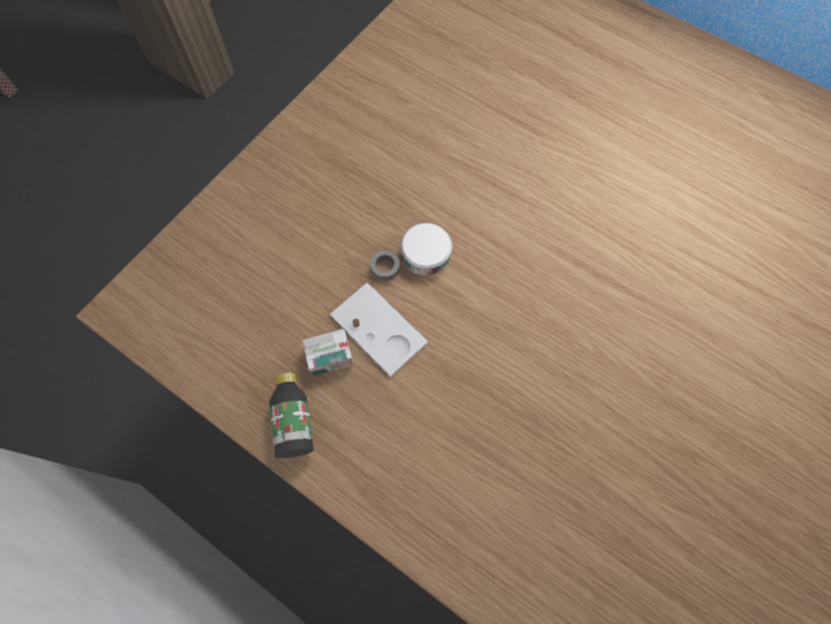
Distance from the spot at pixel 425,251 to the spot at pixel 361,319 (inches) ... 6.0 inches
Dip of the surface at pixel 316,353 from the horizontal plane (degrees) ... 0°
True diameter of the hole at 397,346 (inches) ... 1.6 inches
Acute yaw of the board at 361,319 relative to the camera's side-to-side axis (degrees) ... 46°
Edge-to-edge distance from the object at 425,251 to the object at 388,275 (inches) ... 0.3 inches
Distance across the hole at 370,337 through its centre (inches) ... 0.5 inches
